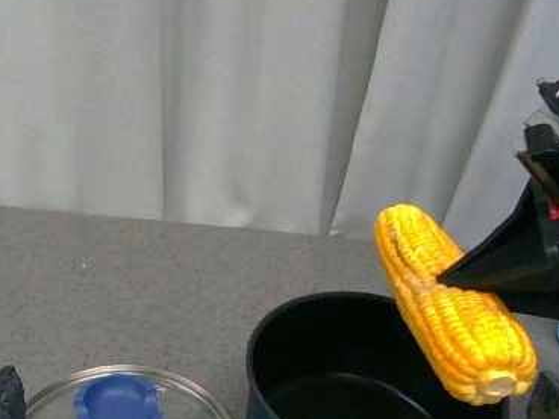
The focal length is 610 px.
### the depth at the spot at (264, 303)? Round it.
59 cm.

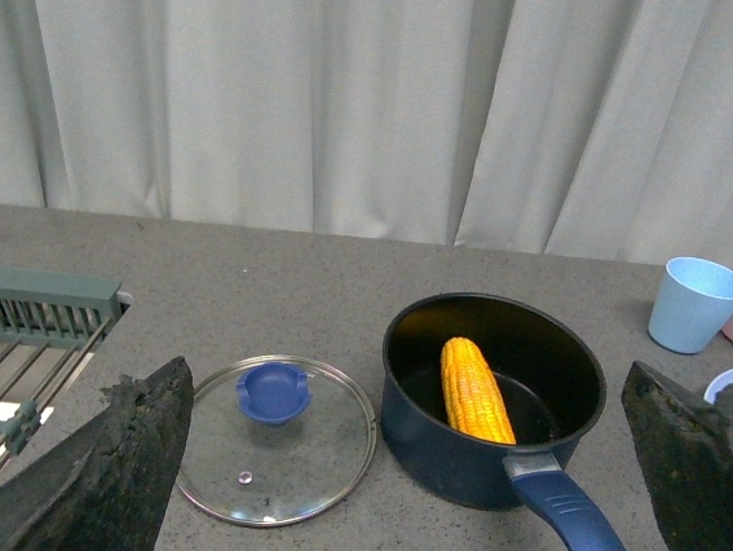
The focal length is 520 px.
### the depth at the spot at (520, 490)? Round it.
31 cm.

